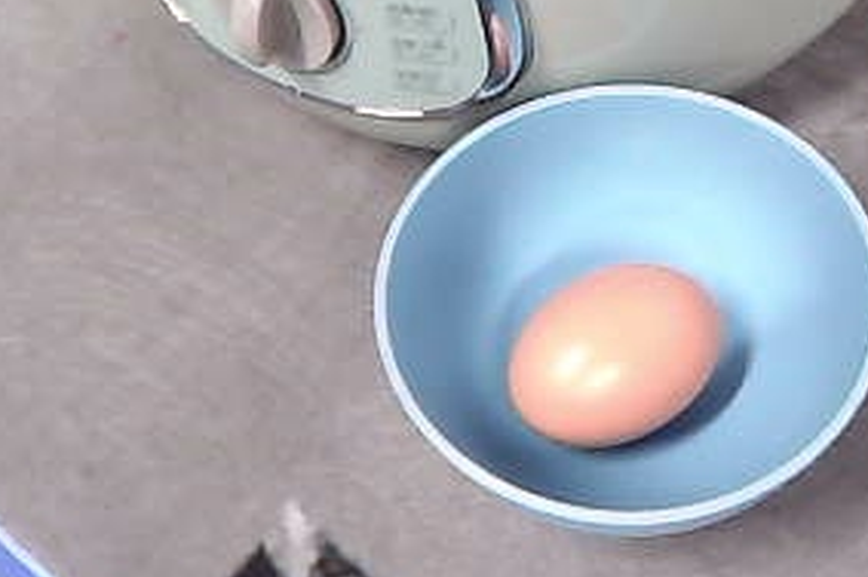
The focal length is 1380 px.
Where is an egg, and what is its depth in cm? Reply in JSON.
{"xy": [614, 354], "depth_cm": 34.1}
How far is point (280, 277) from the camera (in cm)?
41.6
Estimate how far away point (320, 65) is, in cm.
36.2
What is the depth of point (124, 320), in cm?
41.9
